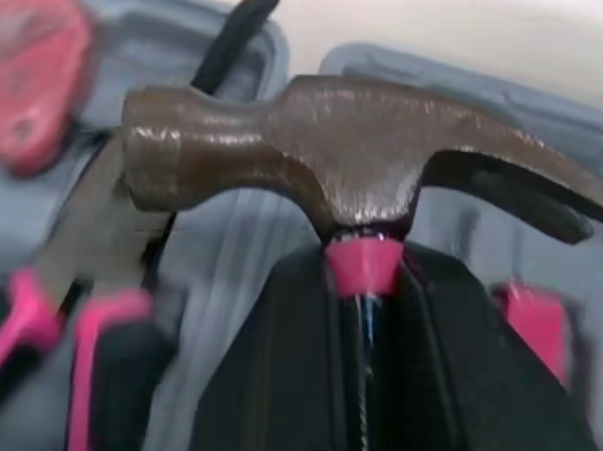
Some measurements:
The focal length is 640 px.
* **estimated 3D distance, the pliers at column 50, row 341 to the hammer at column 366, row 152 (cm):** 10
* **camera-to-pliers at column 50, row 341 distance (cm):** 15
* **proximity winner point column 194, row 15 vs the hammer at column 366, row 152:** hammer at column 366, row 152
* **point column 393, row 46 depth value (cm):** 22
* **camera distance difference point column 177, row 46 vs point column 117, row 316 (cm):** 4
* **point column 117, row 316 → point column 393, row 46 length (cm):** 13
* **point column 109, row 430 depth estimate (cm):** 14
